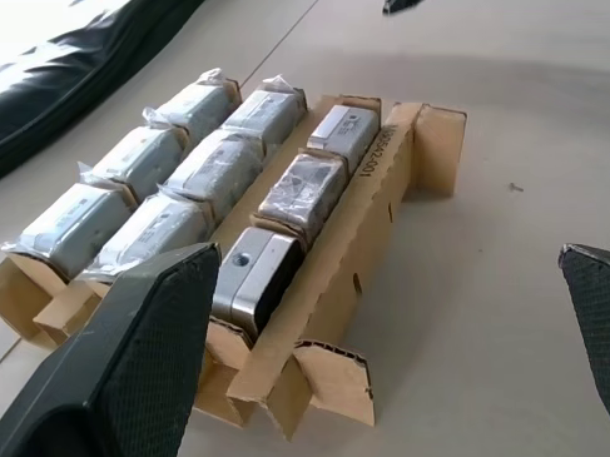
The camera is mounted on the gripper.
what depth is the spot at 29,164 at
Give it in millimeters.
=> About 336 millimeters
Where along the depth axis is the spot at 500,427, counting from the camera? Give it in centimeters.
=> About 16.9 centimeters
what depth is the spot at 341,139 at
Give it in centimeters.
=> About 23.1 centimeters
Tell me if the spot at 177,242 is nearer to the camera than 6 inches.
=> No
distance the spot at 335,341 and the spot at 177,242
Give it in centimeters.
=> About 7.4 centimeters
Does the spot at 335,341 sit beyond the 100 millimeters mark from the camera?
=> Yes
